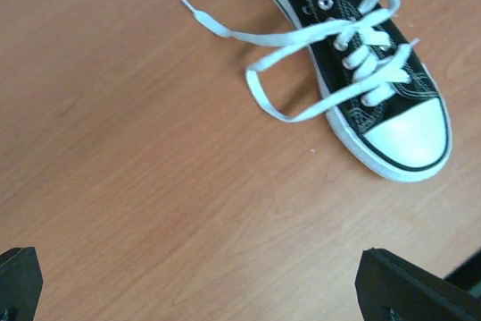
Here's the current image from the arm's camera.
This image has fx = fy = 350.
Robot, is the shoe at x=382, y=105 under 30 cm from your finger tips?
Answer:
Yep
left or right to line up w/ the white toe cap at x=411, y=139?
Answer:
Right
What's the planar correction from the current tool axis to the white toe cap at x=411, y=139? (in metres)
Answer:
0.167 m right, then 0.039 m down
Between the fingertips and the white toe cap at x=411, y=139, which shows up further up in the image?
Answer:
The white toe cap at x=411, y=139
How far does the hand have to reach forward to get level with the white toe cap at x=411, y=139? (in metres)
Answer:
About 0.175 m
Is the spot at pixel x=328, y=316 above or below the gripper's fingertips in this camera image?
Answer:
Below
